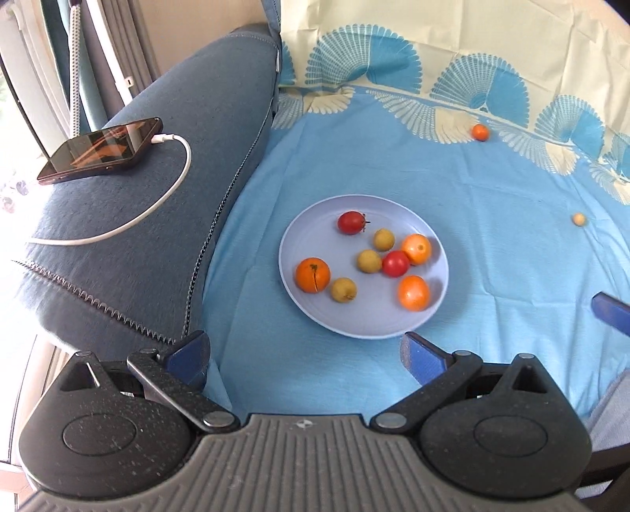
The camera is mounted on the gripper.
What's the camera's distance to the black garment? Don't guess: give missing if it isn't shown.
missing
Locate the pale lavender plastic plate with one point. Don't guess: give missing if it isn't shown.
[362, 316]
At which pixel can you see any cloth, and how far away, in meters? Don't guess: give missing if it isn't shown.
[491, 244], 0.349 m
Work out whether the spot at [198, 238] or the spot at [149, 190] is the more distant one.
The more distant is the spot at [198, 238].
